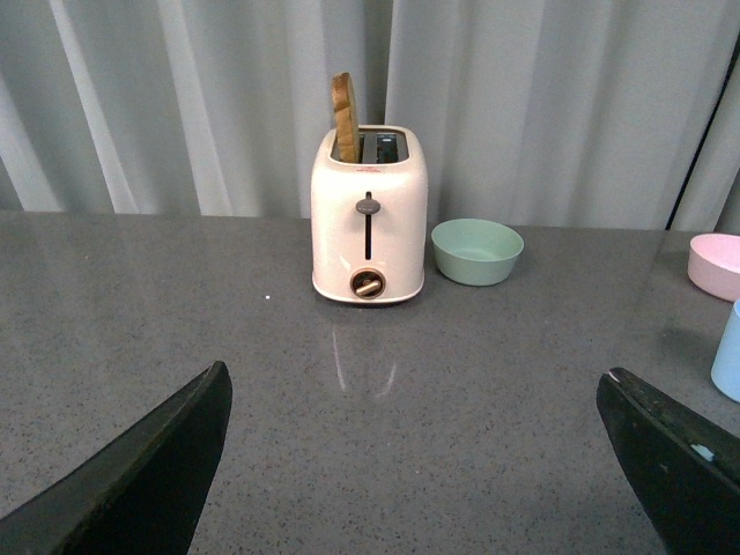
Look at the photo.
Where along the depth axis is the spot at pixel (137, 249), counting from the camera (millimeters)? Digits only. -> 678
What distance is the spot at pixel (682, 265) from the camera at (millimeters)? Digits only. -> 658
How far does the spot at pixel (315, 451) lie from the point of view of this shot (millimeters)? Digits only. -> 371
How much distance separates the camera from the spot at pixel (324, 450) (millimeters)? Digits only. -> 372
Give me the depth of the spot at pixel (550, 465). Answer in millimeters. Digits only. -> 363
